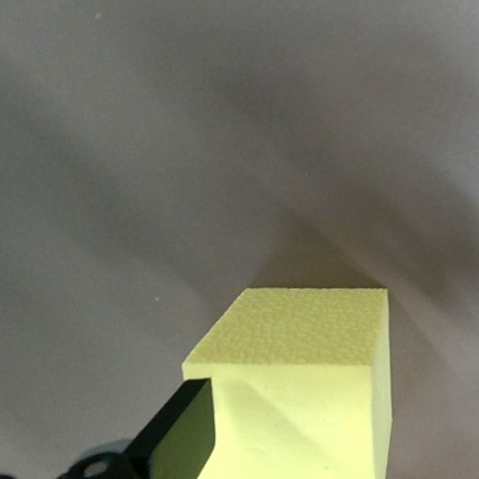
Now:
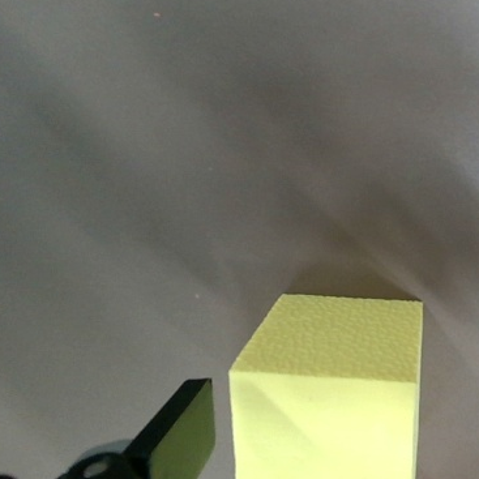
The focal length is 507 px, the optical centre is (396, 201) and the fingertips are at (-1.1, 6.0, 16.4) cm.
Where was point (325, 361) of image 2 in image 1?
[280, 350]
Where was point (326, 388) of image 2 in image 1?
[279, 375]
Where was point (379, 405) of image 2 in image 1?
[333, 390]
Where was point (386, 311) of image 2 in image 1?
[349, 299]
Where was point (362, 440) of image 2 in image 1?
[318, 428]
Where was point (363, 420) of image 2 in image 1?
[319, 408]
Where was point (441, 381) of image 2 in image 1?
[415, 375]
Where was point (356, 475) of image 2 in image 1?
[314, 465]
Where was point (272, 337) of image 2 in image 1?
[229, 329]
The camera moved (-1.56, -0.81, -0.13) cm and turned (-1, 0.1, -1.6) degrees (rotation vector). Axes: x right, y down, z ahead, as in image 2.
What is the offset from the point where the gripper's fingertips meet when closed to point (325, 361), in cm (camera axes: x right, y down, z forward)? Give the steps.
Same point in image 1: (280, 350)
Lens distortion: small
With the camera's turn undone = (280, 350) rotated by (1, -0.1, 1.6) degrees = (276, 337)
Disparity in x = 276 - 325 = -49 px
Pixels from centre = 276 - 396 = -120 px
Depth = (focal length · move right - pixels from centre · move ahead) / disparity = (507 · (-1.56) - (-120) · (-0.13)) / (-49) = (-790.92 - 15.6) / (-49) = -806.52 / (-49) = 16.5 cm
Right of the camera = (x - centre x) · depth / focal length = (325 - 396) · 16.5 / 507 = -2.3 cm
Down from the camera = (y - centre y) · depth / focal length = (361 - 201) · 16.5 / 507 = 5.2 cm
From the fingertips = (right, down, depth) - fingertips = (-2.3, 5.2, 16.5) - (-1.1, 6.0, 16.4) = (-1.2, -0.8, 0.1) cm
Between the fingers? yes
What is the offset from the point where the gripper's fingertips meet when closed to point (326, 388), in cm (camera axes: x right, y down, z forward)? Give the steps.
Same point in image 1: (279, 375)
Lens distortion: small
With the camera's turn undone = (279, 375) rotated by (1, -0.1, 1.6) degrees = (274, 362)
Disparity in x = 274 - 326 = -52 px
Pixels from centre = 274 - 396 = -122 px
Depth = (focal length · move right - pixels from centre · move ahead) / disparity = (507 · (-1.56) - (-122) · (-0.13)) / (-52) = (-790.92 - 15.86) / (-52) = -806.78 / (-52) = 15.5 cm
Right of the camera = (x - centre x) · depth / focal length = (326 - 396) · 15.5 / 507 = -2.1 cm
Down from the camera = (y - centre y) · depth / focal length = (388 - 201) · 15.5 / 507 = 5.7 cm
From the fingertips = (right, down, depth) - fingertips = (-2.1, 5.7, 15.5) - (-1.1, 6.0, 16.4) = (-1.0, -0.3, -0.9) cm
Between the fingers? yes
